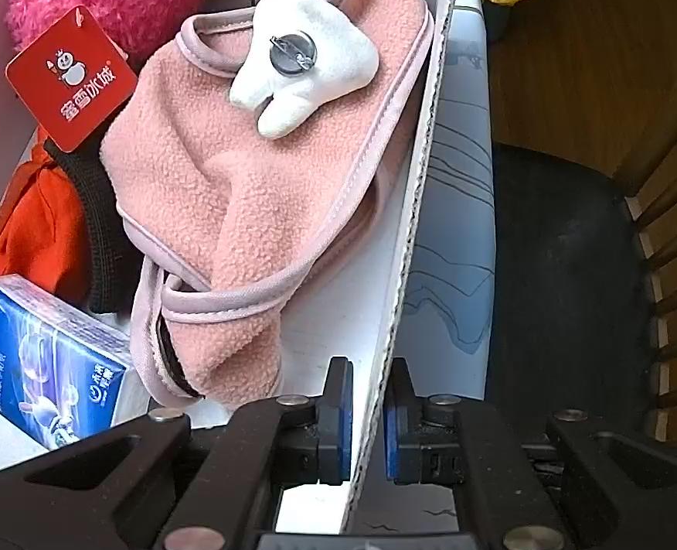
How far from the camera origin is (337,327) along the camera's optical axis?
0.228 meters

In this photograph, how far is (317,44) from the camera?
0.203m

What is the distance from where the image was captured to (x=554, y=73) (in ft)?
3.974

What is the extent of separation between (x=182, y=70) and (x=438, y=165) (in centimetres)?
12.2

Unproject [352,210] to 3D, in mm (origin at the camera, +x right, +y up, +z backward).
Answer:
(5, 23, -200)

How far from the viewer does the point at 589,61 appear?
1224 millimetres

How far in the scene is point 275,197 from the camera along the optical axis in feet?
0.655

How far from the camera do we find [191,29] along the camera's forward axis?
218mm

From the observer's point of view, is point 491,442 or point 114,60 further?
point 114,60

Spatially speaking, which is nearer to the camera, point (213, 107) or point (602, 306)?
point (213, 107)

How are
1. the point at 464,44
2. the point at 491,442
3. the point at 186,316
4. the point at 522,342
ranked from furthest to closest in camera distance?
1. the point at 522,342
2. the point at 464,44
3. the point at 186,316
4. the point at 491,442

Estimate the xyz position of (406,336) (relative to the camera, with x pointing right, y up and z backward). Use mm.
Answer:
(27, -25, -232)

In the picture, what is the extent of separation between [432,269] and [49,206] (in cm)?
16.1

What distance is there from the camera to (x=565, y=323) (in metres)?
0.569

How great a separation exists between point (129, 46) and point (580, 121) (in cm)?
115.0

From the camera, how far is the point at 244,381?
7.29 inches

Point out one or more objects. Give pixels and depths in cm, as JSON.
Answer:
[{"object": "white tooth-shaped plush", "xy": [307, 65], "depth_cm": 20.3}]

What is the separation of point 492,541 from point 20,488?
0.057 metres
